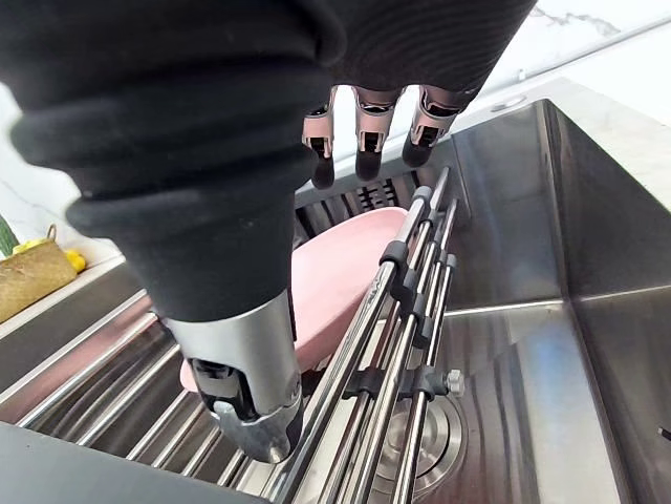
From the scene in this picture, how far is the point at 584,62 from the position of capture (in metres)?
0.354

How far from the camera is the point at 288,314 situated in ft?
0.232

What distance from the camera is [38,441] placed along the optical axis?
6.7 cm

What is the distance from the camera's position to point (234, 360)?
0.216 feet

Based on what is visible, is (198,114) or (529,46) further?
(529,46)

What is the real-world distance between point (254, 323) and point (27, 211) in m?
0.863

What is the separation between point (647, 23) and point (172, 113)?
0.516 meters

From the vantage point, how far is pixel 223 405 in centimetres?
7.2

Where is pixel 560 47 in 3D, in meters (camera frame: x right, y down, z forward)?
(0.269, -0.249, 0.360)

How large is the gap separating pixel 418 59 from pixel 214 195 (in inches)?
2.49

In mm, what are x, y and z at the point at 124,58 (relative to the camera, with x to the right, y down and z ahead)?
(-24, -24, 37)

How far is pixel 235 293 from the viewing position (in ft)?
0.191

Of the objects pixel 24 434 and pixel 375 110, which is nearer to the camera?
pixel 24 434

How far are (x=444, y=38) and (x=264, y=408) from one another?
92 mm

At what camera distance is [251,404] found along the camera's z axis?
0.237ft

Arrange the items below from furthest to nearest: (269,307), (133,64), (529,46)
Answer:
(529,46) > (269,307) > (133,64)

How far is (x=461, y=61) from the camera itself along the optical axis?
0.250ft
